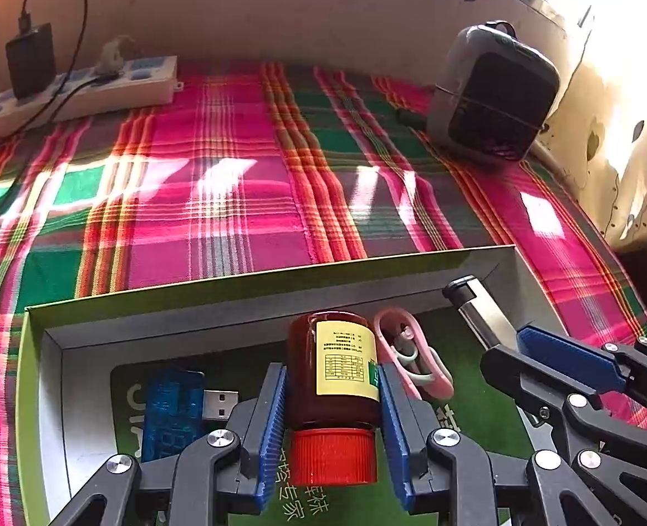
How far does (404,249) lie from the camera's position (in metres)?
0.21

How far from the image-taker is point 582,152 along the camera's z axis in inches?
16.67

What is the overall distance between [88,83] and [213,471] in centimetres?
32.2

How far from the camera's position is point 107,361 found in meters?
0.12

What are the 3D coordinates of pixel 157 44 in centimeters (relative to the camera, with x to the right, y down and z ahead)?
(-19.7, -26.4, 31.1)

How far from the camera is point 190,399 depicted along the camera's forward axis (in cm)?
11.0

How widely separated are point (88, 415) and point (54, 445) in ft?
0.07

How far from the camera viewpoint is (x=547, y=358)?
0.13m

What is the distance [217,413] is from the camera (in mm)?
114

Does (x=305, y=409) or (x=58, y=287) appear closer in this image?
(x=305, y=409)

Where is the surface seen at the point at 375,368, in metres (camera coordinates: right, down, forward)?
(0.017, 0.035, 0.109)

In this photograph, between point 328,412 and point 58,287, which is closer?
point 328,412

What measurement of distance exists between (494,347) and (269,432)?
0.10 m

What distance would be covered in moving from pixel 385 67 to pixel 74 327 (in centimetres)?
45.3

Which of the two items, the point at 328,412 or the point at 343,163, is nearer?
the point at 328,412

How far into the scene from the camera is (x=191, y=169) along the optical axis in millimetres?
210

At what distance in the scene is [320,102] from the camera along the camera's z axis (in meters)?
0.32

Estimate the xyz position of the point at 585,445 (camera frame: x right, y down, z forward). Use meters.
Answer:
(0.081, 0.054, 0.070)

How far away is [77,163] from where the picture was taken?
195 mm

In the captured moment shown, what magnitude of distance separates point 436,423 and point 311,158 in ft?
0.68

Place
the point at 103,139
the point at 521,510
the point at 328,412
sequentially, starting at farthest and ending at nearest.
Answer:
1. the point at 103,139
2. the point at 328,412
3. the point at 521,510

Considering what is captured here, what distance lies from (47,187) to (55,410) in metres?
0.16

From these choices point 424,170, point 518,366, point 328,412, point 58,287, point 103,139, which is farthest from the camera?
point 424,170
